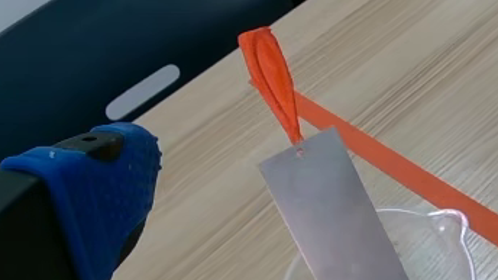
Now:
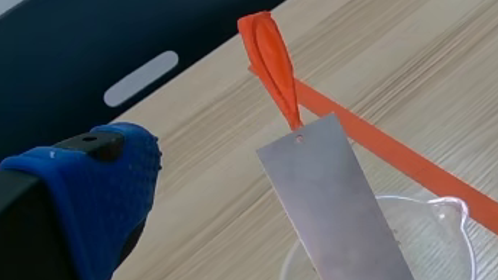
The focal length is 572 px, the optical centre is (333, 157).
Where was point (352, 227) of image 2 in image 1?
[352, 239]
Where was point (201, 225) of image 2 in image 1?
[203, 238]
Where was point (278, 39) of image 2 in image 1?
[278, 54]
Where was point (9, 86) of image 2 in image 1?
[11, 100]
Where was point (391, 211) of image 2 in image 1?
[392, 223]
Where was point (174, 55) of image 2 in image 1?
[175, 69]
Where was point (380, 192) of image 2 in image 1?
[380, 204]
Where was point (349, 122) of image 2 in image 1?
[349, 135]
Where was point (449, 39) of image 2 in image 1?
[448, 52]
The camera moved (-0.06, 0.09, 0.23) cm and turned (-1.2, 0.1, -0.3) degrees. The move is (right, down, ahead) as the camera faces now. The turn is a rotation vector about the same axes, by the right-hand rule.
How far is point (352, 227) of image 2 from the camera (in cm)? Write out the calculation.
Match in image 1: (352, 239)
Lens distortion: small
Corrected for the turn = (352, 239) rotated by (1.2, -0.1, 0.3) degrees = (351, 227)
Shift in x = 351 − 352 = -1 px, too small to triangulate
Depth ≈ 29.1 cm
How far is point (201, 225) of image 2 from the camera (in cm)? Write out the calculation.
Match in image 1: (203, 238)
Lens distortion: small
Corrected for the turn = (203, 238) rotated by (1.2, -0.1, 0.3) degrees = (202, 225)
Shift in x = 202 − 201 = 1 px, too small to triangulate
Depth ≈ 43.7 cm
